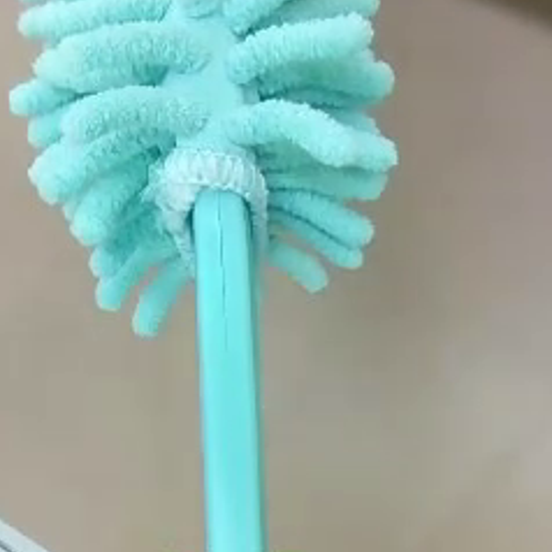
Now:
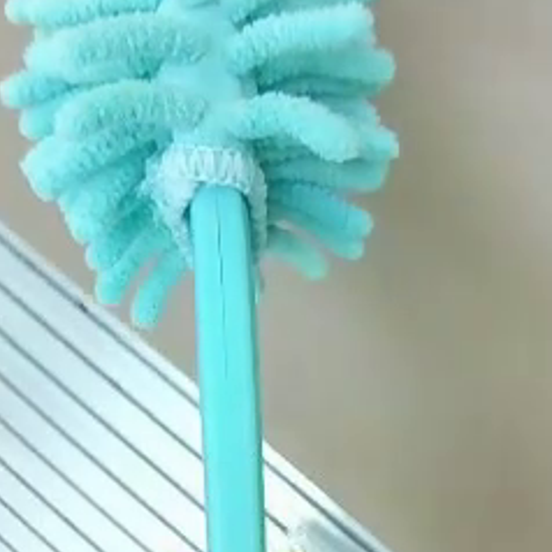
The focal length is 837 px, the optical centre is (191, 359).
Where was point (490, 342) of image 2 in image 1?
out of view
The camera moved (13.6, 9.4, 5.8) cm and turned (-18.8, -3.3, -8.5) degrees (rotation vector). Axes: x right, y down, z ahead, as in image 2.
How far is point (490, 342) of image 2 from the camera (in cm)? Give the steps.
In image 1: out of view, so can't triangulate
Depth by eye ≈ 36.1 cm
